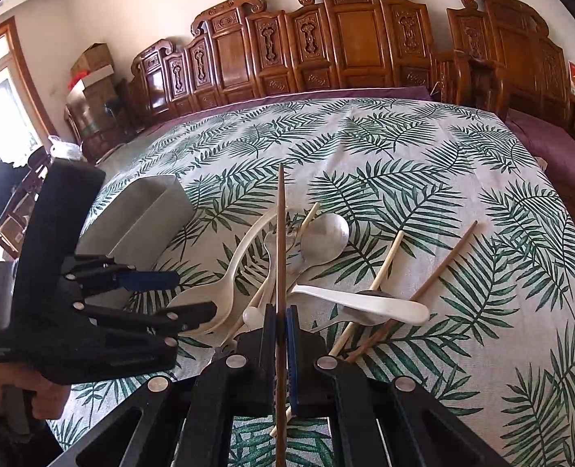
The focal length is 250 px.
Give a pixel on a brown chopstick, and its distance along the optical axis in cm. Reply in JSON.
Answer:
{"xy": [281, 237], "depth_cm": 16.7}

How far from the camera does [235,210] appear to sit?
0.294 metres

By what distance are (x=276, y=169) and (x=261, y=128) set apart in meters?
0.192

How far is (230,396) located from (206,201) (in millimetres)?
296

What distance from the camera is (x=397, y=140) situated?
1.119 feet

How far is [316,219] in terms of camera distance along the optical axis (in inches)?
9.03

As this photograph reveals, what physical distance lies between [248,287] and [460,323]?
175mm

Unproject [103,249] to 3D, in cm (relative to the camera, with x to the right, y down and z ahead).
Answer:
(-26.7, 1.9, 29.1)

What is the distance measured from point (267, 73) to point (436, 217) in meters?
1.282

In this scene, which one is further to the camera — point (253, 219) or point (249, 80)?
point (249, 80)

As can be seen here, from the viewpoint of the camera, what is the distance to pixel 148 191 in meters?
0.339

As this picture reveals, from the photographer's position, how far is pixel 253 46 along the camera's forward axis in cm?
107.9

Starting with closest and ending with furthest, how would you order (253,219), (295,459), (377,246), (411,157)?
(295,459)
(377,246)
(253,219)
(411,157)

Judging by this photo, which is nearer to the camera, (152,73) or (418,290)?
(418,290)

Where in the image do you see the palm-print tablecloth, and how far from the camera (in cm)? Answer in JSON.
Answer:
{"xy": [424, 172], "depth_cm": 27.0}

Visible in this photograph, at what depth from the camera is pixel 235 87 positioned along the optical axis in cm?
125.7

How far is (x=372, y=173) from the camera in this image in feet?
0.949

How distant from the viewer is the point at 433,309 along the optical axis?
0.156 meters

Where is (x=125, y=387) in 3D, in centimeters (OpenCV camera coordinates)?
(-14.3, 13.3, 15.4)

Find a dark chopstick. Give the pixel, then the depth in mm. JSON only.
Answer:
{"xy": [281, 262], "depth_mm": 154}
